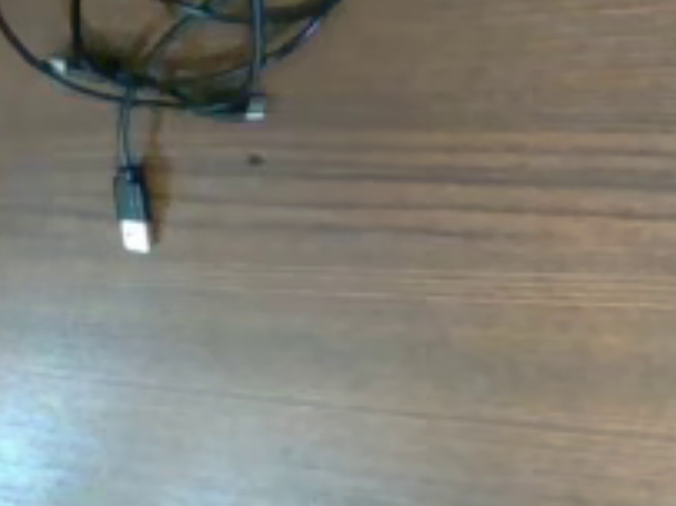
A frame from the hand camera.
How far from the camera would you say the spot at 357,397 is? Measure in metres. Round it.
Approx. 0.41 metres.
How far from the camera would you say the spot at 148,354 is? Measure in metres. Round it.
Approx. 0.45 metres.
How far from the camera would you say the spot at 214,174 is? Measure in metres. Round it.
Approx. 0.42 metres.
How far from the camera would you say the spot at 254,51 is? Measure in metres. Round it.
Approx. 0.39 metres.
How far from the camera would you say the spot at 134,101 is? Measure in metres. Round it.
Approx. 0.42 metres.
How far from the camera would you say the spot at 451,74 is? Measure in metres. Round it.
Approx. 0.36 metres.
